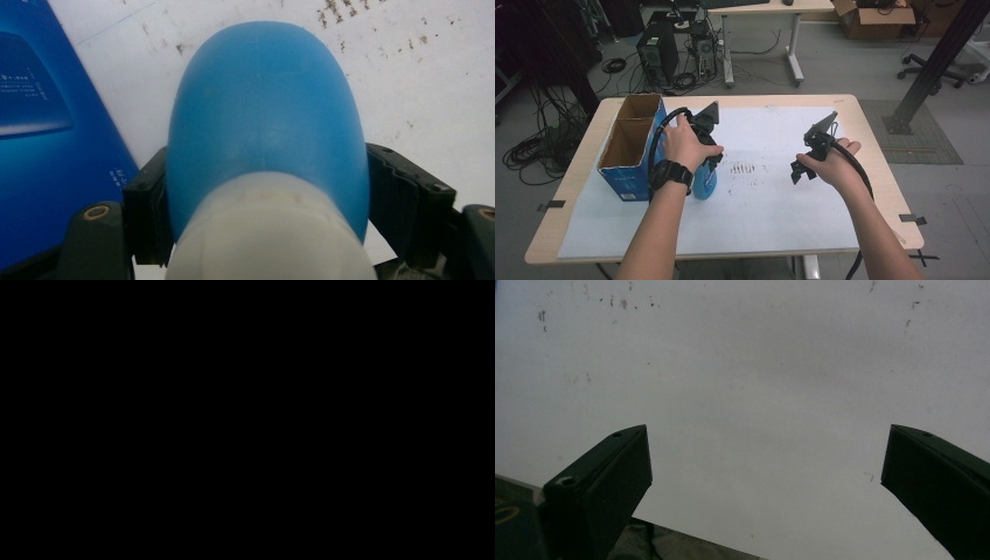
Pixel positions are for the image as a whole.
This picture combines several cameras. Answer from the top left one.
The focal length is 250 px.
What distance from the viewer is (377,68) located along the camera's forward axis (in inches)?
8.08

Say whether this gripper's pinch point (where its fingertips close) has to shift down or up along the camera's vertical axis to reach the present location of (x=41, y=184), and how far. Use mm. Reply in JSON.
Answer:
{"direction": "down", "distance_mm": 19}

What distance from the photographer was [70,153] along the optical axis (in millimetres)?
169

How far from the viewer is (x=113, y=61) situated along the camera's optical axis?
0.21 metres

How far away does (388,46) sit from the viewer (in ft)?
0.66

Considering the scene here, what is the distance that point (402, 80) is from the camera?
20.6 cm

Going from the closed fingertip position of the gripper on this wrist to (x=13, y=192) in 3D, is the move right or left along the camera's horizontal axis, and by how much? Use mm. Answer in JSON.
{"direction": "left", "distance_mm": 130}

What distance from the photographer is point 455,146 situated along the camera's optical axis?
0.22m

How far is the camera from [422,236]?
0.233ft

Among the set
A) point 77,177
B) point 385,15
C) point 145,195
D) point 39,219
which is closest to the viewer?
point 145,195

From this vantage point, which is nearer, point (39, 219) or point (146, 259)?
point (146, 259)

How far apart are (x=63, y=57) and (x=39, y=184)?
0.11 meters

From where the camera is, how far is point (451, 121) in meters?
0.21

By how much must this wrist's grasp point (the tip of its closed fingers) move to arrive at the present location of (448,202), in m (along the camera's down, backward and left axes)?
(0.010, 0.045, -0.044)

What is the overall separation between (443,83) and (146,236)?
0.800ft

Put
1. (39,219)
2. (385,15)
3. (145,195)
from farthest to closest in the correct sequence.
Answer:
(385,15) → (39,219) → (145,195)

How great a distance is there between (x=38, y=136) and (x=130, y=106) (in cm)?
7.9

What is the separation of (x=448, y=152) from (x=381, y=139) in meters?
0.06

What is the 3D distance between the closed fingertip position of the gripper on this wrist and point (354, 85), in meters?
0.14

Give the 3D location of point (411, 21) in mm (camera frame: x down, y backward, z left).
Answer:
(-93, -196, -130)

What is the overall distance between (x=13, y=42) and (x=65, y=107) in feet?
0.15

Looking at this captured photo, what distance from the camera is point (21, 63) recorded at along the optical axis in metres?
0.16

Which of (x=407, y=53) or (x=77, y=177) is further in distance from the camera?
(x=407, y=53)

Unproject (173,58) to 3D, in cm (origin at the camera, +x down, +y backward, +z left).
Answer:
(-6.8, -21.1, 6.1)

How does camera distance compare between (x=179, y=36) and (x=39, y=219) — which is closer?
(x=39, y=219)

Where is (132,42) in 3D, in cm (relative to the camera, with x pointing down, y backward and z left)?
(-8.1, -21.0, 9.5)

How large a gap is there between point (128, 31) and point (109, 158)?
0.11m
